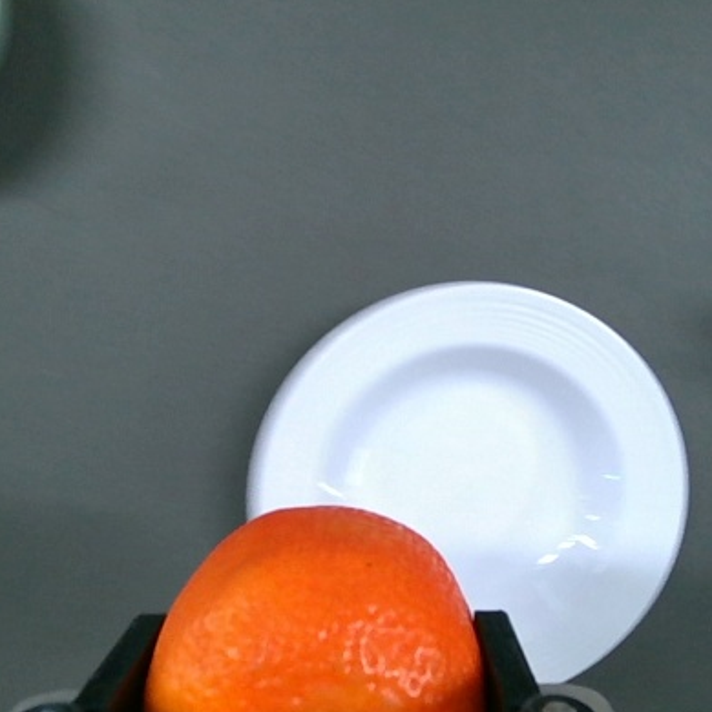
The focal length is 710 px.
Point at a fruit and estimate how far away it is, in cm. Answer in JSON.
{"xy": [316, 672], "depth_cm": 11.6}
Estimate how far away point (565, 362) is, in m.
0.37
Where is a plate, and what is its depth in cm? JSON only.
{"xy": [482, 444], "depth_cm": 38.3}
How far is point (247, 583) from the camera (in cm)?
12.5
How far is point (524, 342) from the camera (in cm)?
36.4
